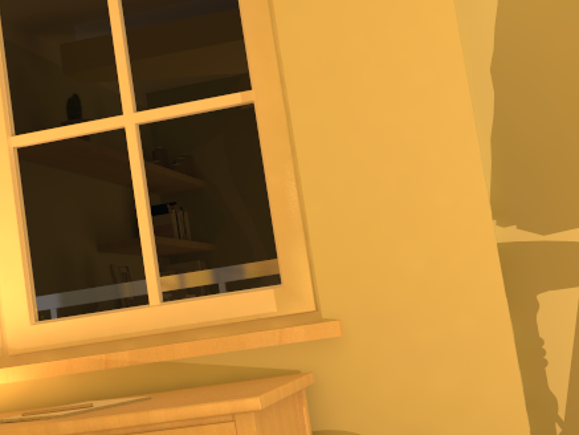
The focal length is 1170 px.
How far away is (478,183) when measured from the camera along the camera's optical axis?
2.99 meters

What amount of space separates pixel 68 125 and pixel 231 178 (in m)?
0.51

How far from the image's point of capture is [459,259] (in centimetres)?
299

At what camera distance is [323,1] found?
10.1ft

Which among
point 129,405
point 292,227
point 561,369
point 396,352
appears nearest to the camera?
point 129,405

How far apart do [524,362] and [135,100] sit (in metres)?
1.83

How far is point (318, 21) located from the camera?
10.1 feet

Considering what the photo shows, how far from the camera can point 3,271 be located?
11.0ft

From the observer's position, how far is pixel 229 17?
3294mm

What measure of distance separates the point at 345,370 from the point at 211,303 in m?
0.44

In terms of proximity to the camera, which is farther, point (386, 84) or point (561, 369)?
point (561, 369)

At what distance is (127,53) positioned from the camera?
3.34 metres

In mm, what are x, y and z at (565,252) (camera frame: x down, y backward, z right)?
(124, -4313, 984)

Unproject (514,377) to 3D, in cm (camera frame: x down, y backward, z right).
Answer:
(39, -295, 55)

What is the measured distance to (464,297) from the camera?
2985mm

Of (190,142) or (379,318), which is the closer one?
(379,318)

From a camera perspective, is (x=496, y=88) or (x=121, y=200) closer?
(x=121, y=200)

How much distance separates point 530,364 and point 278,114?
162 cm

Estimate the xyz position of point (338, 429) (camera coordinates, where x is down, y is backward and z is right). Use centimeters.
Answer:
(54, -302, 12)

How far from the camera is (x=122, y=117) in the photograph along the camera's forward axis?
332 cm

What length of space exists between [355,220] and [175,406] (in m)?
0.85

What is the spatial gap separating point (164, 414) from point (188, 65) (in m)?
1.24

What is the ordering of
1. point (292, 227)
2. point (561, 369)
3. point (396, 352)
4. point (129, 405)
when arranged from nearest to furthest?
point (129, 405)
point (396, 352)
point (292, 227)
point (561, 369)
